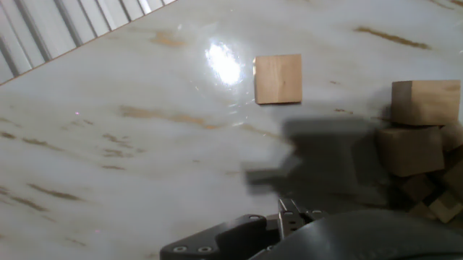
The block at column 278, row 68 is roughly 0.05 metres across.
